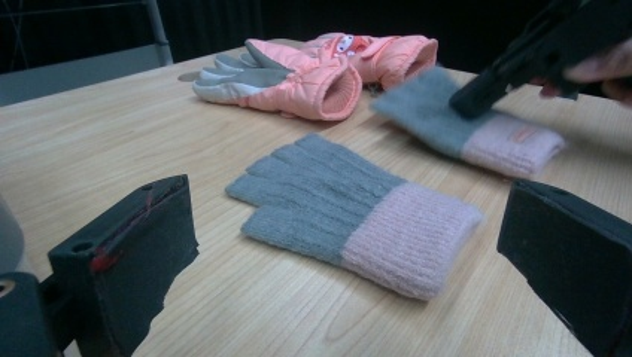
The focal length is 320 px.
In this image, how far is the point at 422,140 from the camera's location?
0.29m

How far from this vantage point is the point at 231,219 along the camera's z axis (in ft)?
0.69

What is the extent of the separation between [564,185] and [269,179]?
21.8 cm

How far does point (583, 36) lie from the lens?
20.8 cm

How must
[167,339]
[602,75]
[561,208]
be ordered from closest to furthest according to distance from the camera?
[561,208] < [167,339] < [602,75]

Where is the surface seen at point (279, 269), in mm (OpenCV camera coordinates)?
(-19, 51, 177)

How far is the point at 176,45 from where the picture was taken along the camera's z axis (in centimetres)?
153.2

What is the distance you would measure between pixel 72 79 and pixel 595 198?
65.57 inches

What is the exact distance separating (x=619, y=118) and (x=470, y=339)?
1.089 ft

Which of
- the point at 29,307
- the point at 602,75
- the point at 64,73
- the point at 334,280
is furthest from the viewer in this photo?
the point at 64,73

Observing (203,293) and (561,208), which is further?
(203,293)

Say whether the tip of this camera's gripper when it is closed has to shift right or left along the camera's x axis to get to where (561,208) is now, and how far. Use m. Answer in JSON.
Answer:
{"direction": "right", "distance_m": 0.046}

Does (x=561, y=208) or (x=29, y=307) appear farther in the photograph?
(x=561, y=208)

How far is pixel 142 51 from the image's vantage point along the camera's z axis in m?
1.42

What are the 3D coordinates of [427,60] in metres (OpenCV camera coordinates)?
(0.138, -0.144, 0.393)

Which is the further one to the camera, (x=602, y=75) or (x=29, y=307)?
(x=602, y=75)

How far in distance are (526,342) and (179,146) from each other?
284 millimetres

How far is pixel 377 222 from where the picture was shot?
183mm

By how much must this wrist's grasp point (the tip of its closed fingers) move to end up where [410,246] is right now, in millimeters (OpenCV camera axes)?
(39, 28, 53)

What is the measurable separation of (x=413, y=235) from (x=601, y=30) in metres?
0.18

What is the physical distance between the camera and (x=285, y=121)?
33.1 centimetres

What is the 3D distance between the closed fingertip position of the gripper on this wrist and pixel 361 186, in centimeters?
10.6

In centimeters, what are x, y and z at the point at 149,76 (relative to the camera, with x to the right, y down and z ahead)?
(-23.9, -14.7, 46.5)

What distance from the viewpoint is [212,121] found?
33.8cm

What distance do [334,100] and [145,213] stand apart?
274 millimetres

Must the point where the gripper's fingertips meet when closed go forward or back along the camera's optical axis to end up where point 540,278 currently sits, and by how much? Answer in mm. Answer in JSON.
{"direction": "back", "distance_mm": 33}

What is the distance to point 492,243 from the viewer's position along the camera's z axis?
0.627ft
